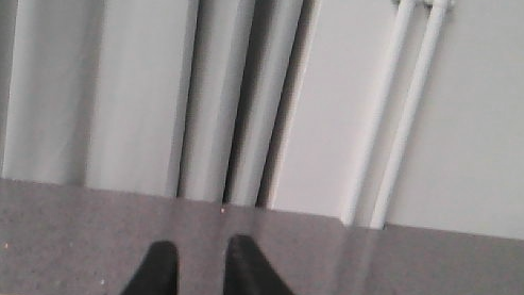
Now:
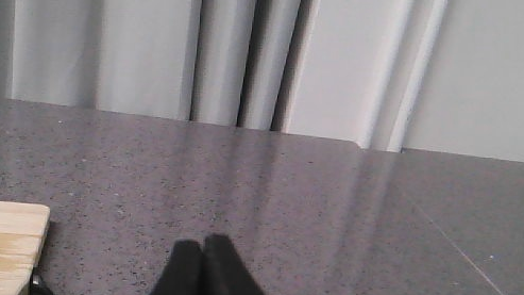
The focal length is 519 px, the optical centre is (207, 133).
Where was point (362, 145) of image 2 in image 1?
[346, 221]
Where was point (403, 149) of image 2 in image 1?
[385, 225]
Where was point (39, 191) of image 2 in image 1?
[26, 279]
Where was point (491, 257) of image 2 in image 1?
out of view
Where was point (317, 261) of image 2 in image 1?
out of view
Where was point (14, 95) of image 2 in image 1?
[5, 174]
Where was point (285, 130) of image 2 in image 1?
[270, 206]
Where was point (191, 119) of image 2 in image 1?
[178, 196]
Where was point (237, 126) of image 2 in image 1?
[223, 202]
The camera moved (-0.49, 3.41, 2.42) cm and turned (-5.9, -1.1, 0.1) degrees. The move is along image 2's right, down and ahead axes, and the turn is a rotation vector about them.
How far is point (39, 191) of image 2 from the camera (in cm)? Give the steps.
Match in image 1: (26, 279)
Lens distortion: small
Without the rotation = (26, 279) rotated by (5.9, 1.1, -0.1) degrees = (41, 222)
Disparity in y = 222 − 191 = 31 px
Pixels from centre = 222 − 133 = 89 px
Depth = (focal length × move down − pixels from centre × move ahead) / disparity = (519 × 3.41 − 89 × 2.42) / 31 = (1769.79 − 215.38) / 31 = 1554.41 / 31 = 50.1 cm
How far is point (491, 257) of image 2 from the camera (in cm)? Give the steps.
Match in image 1: out of view, so can't triangulate
Depth by eye ≈ 52.6 cm
